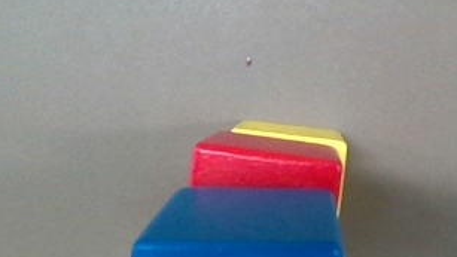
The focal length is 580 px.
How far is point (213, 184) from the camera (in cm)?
18.3
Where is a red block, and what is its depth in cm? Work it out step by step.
Position in the image: (229, 159)
Edge pixels: (192, 157), (341, 172)
Apparent span = √((341 − 192)² + (172 − 157)²) = 150 px
Actual span ≈ 4.7 cm
Distance = focal length × actual span ÷ apparent span = 580 × 4.7 ÷ 150 = 18.2 cm
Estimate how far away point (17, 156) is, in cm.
28.9
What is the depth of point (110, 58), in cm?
28.5
